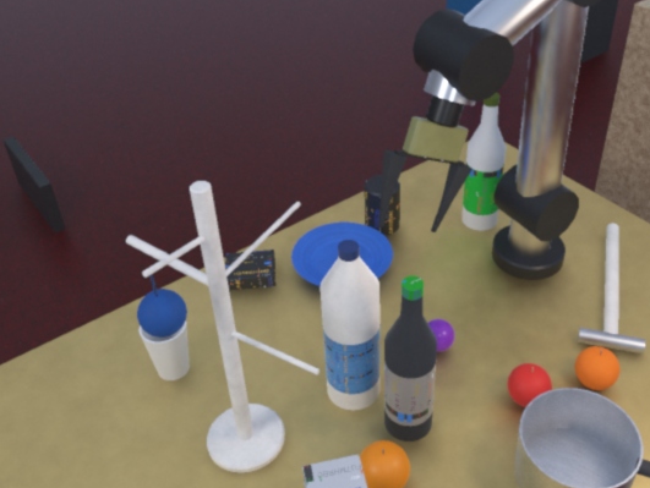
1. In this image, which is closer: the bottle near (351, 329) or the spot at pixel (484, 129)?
The bottle near (351, 329) is in front.
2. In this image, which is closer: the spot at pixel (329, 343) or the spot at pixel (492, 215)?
The spot at pixel (329, 343) is in front.
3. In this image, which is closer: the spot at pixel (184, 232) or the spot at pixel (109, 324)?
The spot at pixel (109, 324) is in front.
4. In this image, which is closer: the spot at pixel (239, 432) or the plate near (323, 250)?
The spot at pixel (239, 432) is in front.
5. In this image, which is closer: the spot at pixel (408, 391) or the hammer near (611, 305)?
The spot at pixel (408, 391) is in front.
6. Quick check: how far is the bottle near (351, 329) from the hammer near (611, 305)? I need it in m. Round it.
About 0.5 meters apart.
